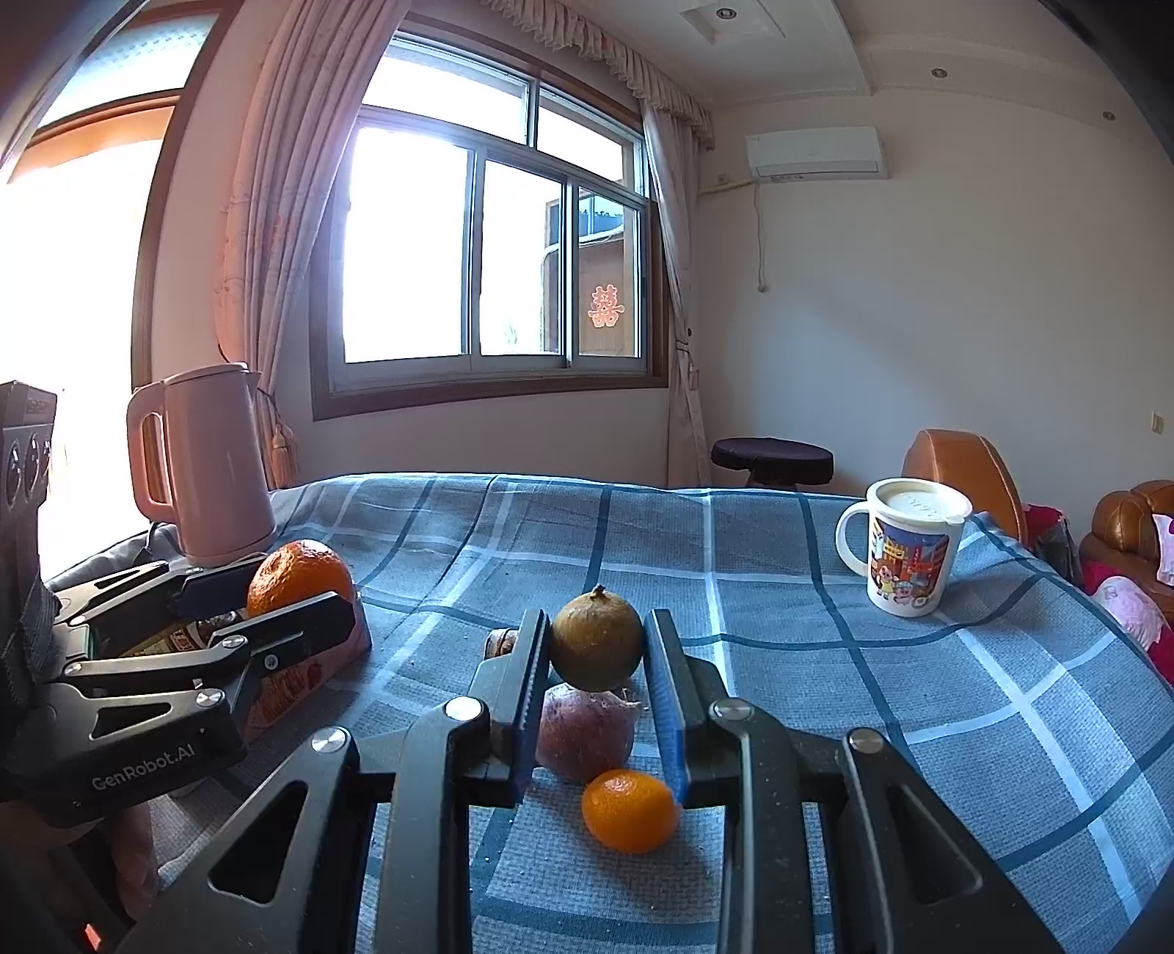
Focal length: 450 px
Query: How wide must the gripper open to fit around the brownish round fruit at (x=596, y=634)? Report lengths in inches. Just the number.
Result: 1.0
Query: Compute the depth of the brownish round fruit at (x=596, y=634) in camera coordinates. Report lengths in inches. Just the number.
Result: 4.3
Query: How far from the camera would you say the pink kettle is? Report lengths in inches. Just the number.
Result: 15.1
